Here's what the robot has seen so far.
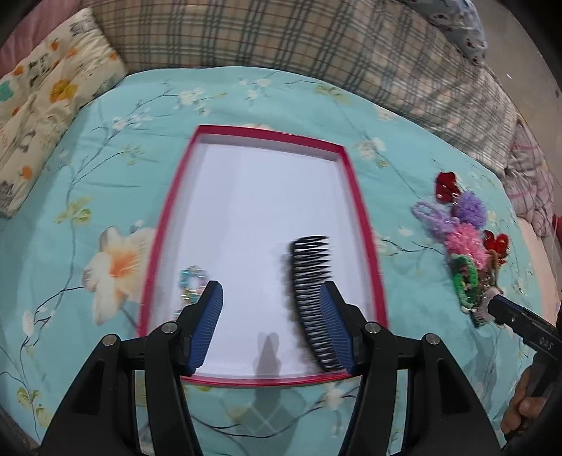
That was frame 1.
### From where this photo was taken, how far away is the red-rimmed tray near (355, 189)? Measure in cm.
About 25.7 centimeters

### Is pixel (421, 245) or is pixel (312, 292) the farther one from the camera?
Pixel (421, 245)

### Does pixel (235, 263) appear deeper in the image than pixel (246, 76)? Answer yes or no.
No

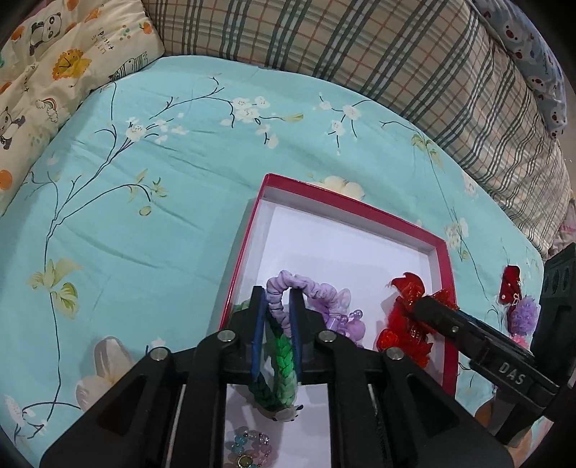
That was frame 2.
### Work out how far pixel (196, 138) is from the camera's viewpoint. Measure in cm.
About 20.2 centimeters

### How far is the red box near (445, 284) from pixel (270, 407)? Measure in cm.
About 20.7 centimeters

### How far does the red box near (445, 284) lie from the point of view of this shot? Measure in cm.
About 18.4 centimeters

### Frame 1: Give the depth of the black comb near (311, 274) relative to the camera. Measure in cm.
About 20.2 centimeters

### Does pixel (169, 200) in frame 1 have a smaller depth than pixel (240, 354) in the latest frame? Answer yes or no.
No

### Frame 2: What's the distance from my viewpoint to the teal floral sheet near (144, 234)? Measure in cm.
About 15.3 centimeters

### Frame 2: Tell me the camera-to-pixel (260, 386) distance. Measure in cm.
About 11.2 centimeters

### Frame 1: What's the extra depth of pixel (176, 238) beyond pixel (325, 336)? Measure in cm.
About 3.3 centimeters

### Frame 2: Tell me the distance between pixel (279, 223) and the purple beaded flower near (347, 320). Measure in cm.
About 9.6 centimeters

